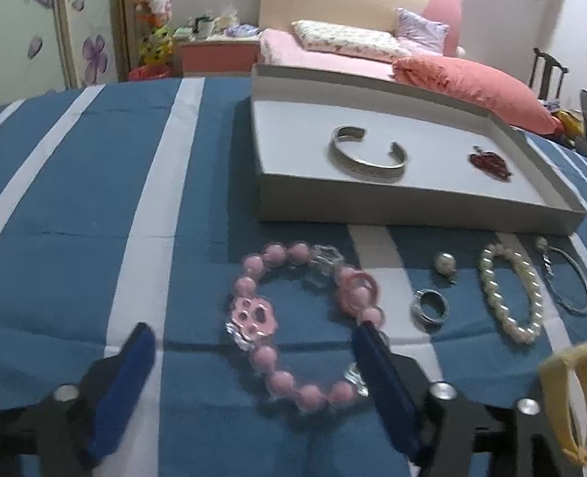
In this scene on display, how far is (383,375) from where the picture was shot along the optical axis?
8.8cm

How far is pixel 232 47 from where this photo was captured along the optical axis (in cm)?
159.8

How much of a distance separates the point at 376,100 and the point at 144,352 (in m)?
0.34

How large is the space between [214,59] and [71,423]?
1.95 m

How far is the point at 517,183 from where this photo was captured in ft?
0.97

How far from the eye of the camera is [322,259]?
0.17 metres

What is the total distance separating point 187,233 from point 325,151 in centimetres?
13.6

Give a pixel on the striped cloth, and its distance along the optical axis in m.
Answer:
(46, 218), 0.168 m

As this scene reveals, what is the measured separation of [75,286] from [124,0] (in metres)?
2.15

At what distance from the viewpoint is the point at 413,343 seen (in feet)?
0.49

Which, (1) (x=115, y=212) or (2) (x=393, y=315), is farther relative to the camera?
(1) (x=115, y=212)

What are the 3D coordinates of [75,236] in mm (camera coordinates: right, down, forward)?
(-131, -2, 163)

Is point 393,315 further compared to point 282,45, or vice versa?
point 282,45

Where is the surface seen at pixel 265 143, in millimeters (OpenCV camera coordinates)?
(-21, -77, 254)

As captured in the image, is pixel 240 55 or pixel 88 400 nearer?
pixel 88 400

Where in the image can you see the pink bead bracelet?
(299,324)

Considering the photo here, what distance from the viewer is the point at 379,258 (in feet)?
0.61

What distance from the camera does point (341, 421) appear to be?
12.0 centimetres

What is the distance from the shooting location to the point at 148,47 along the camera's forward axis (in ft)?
5.22

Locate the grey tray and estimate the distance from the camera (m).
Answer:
[415, 208], 0.195 m
